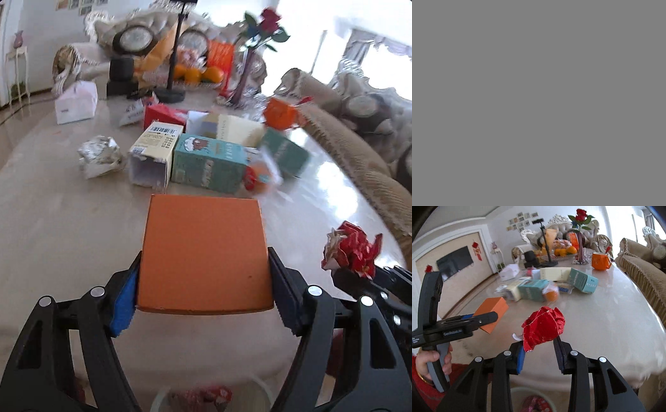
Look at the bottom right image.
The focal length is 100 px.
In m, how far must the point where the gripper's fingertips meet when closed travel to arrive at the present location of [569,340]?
0.063

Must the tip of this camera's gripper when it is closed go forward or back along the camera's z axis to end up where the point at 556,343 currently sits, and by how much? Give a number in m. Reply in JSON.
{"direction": "back", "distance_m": 0.030}

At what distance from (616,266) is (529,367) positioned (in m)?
0.623

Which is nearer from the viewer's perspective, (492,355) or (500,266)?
(492,355)

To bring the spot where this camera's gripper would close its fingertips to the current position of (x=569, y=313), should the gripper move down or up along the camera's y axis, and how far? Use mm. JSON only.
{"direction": "up", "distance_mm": 29}

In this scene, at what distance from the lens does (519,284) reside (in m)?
0.291

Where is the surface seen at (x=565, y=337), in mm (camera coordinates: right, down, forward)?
(45, 50, 170)

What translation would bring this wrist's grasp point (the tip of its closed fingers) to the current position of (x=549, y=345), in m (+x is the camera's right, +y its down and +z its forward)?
(0.014, 0.027, 0.035)

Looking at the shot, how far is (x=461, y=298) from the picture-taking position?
7.246 ft

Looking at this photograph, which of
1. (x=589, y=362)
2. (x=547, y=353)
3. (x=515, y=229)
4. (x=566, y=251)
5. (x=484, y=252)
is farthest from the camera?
(x=484, y=252)

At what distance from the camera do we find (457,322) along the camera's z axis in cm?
8.6

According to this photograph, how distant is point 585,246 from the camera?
1.369 m

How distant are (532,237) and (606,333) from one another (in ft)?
7.533

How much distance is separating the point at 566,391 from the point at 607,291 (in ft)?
0.922

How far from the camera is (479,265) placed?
2.630m

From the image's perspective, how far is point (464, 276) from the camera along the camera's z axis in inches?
85.32

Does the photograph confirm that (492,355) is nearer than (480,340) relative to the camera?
Yes

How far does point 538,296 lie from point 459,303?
2976 millimetres

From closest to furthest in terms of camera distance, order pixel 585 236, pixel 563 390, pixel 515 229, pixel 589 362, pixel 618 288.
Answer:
pixel 589 362 < pixel 563 390 < pixel 618 288 < pixel 585 236 < pixel 515 229

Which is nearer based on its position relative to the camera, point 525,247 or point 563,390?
point 563,390

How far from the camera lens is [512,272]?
0.522 metres

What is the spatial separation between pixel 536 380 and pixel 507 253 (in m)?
3.693

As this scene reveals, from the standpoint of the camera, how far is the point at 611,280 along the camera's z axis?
286 mm

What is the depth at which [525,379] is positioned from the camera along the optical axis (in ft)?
0.429

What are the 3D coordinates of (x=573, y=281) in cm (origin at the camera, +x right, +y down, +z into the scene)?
(9.7, -8.6, 26.9)

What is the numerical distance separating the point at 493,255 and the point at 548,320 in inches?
151.83

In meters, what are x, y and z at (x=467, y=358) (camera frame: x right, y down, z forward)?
(-0.188, 0.125, 0.174)
